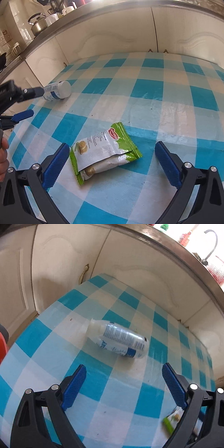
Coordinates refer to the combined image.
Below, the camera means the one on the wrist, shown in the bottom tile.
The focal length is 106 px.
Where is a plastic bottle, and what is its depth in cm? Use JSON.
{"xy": [118, 339], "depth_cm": 14.2}
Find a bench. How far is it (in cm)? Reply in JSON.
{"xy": [95, 384], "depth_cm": 12.9}
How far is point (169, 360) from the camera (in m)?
0.225
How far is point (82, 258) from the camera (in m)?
0.281
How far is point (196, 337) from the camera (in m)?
0.398
